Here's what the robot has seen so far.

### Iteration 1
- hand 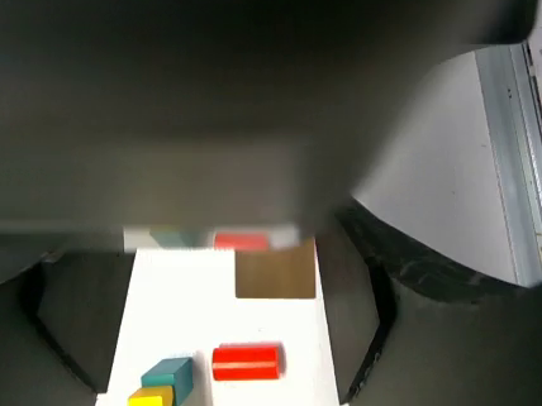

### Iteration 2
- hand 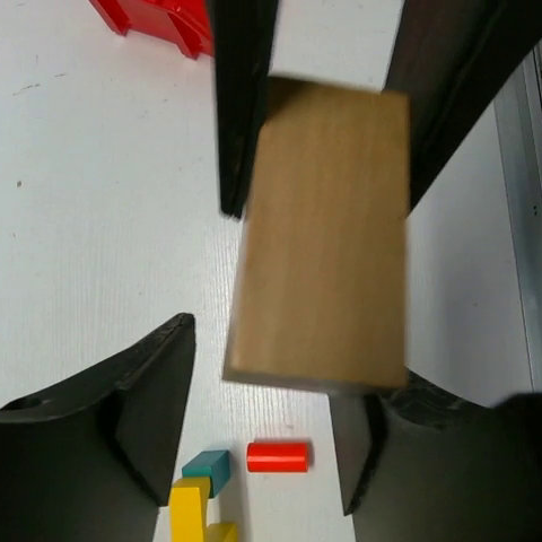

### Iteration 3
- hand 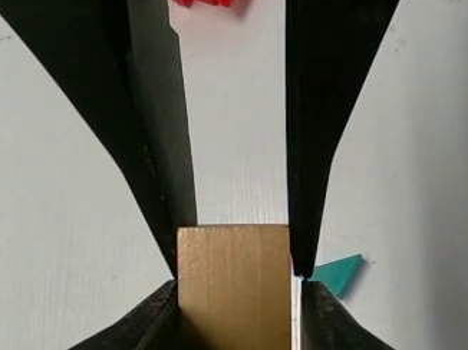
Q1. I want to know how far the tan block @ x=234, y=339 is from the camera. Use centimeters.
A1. roughly 12.1 cm

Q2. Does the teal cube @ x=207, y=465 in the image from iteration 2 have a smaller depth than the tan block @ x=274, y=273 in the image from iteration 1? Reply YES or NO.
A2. NO

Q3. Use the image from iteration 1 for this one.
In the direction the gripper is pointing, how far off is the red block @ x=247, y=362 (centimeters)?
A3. roughly 2.0 cm

